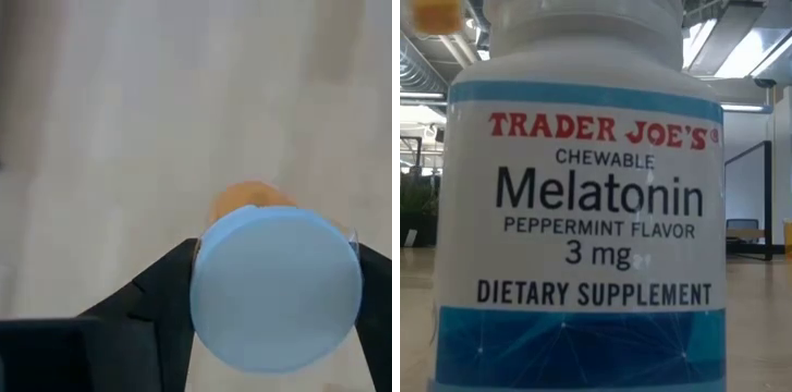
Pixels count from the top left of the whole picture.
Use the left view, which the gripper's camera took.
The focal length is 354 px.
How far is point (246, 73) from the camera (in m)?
0.34
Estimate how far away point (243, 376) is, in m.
0.36
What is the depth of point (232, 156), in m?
0.35
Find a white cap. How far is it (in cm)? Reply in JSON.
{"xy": [211, 271], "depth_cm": 8.2}
